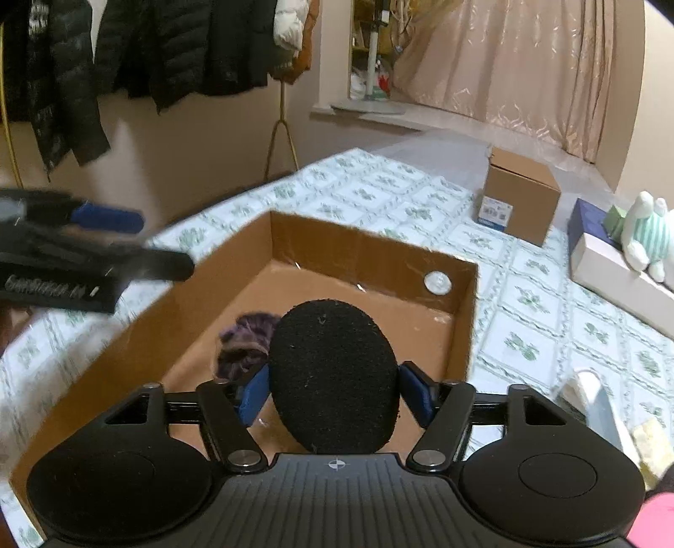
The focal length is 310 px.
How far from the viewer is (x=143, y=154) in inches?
39.78

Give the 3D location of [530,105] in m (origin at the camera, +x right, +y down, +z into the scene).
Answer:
(1.155, -1.095, 1.356)

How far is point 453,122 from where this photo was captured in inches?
55.93

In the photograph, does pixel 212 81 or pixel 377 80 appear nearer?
pixel 212 81

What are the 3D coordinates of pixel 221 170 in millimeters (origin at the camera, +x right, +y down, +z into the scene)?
(-534, -569, 1347)

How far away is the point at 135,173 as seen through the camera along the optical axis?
1022mm

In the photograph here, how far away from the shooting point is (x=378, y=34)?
1.167m

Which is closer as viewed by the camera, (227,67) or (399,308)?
(399,308)

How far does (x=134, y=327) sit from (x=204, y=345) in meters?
0.075

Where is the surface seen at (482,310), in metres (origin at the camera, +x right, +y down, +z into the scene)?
(0.154, 0.021, 0.306)

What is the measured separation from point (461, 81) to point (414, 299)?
1.933m

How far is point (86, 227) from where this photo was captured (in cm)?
14.4

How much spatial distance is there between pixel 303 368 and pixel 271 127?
5.088 feet

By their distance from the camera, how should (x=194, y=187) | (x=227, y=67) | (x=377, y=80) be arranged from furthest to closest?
1. (x=377, y=80)
2. (x=194, y=187)
3. (x=227, y=67)

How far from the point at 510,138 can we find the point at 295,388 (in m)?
1.691

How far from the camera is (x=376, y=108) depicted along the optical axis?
138.5 centimetres

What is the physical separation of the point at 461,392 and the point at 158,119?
1.359 meters

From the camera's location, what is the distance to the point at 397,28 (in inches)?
53.59

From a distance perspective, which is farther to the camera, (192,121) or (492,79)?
(492,79)

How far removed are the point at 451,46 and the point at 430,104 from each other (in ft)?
1.479

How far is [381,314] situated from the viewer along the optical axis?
291 millimetres

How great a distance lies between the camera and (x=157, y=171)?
1.098 m

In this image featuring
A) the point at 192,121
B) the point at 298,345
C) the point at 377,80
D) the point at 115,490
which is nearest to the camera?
the point at 115,490
